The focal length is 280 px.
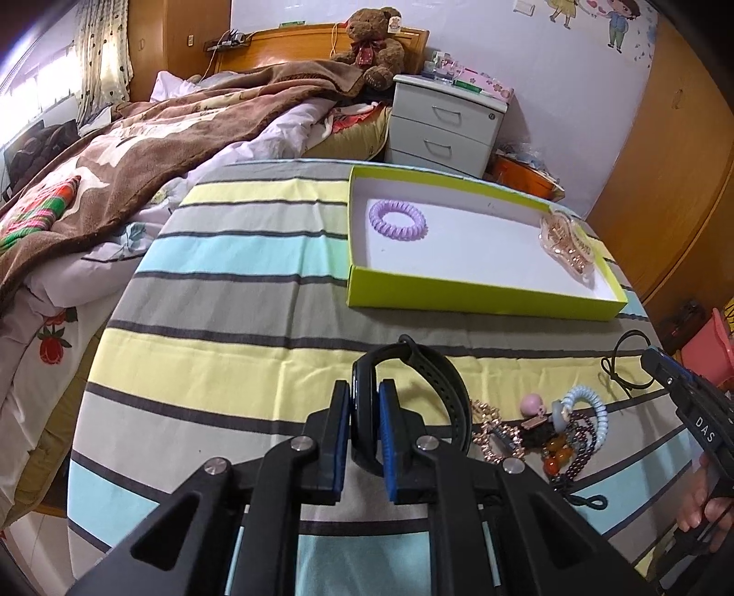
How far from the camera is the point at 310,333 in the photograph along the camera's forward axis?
0.558 ft

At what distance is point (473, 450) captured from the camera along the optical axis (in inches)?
5.34

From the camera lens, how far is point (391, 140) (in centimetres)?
92.0

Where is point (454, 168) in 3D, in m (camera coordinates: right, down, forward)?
(0.340, -0.544, 0.903)

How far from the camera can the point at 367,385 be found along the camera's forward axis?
0.371ft

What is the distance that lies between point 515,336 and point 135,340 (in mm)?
274

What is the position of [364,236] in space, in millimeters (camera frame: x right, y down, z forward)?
(1, -66, 227)

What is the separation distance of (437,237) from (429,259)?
34 millimetres

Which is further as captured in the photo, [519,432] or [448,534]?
[519,432]

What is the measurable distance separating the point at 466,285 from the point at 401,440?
0.12 meters

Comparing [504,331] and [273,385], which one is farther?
[504,331]

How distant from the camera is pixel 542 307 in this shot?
18.9 centimetres

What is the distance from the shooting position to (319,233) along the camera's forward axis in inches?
8.95

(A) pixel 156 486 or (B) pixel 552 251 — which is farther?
(B) pixel 552 251

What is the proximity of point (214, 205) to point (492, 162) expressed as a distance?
1.20 meters

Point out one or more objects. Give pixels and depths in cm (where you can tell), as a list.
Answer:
- lime-green tray (482, 303): 18.4 cm
- light blue spiral tie (592, 404)
- brown blanket (138, 151)
- black wristband (441, 381): 12.7 cm
- purple spiral tie (397, 220)
- striped cloth (230, 294): 18.1 cm

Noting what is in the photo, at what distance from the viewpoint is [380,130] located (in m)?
0.87

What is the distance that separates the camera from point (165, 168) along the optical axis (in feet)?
1.25
